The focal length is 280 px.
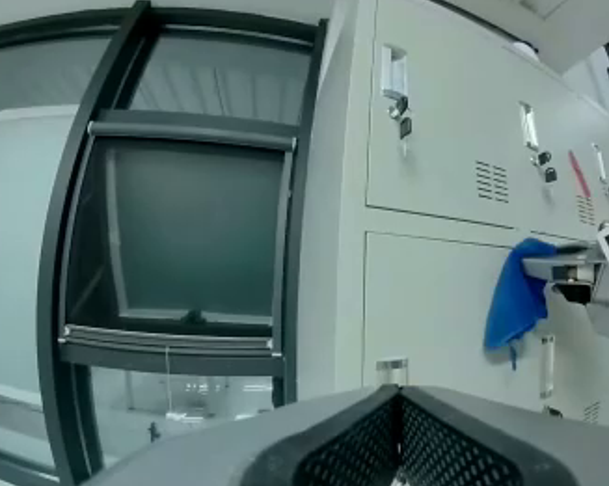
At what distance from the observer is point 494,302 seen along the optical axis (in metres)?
0.312

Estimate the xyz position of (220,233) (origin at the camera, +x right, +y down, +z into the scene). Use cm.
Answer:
(-33.1, -3.7, 114.2)

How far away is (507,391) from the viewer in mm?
300

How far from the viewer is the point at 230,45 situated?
132.3 cm

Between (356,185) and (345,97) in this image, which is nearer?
(356,185)

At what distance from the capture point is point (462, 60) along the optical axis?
1.280ft

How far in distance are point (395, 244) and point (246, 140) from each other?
37.89 inches

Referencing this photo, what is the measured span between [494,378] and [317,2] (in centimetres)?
159.1

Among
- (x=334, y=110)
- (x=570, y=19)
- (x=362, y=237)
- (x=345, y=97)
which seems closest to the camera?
(x=362, y=237)

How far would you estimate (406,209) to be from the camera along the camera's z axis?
1.076 feet

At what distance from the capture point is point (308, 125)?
1.143m

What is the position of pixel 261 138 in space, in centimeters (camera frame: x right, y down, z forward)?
(-17.9, -40.8, 111.2)

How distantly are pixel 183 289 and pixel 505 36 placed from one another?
2011mm

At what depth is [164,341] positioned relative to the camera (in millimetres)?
938

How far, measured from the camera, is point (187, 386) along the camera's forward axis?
1102 mm

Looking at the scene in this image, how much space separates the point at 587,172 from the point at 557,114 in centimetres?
15.0

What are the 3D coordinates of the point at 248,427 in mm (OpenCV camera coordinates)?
(-21, 58, 83)

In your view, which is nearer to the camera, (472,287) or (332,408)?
(332,408)

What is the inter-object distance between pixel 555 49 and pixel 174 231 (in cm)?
217.5

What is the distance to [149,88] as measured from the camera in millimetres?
1267

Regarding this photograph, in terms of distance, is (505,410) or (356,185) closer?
(505,410)

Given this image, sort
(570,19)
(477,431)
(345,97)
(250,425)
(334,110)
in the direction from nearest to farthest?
(477,431)
(250,425)
(345,97)
(334,110)
(570,19)

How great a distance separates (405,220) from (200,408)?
3.948 ft
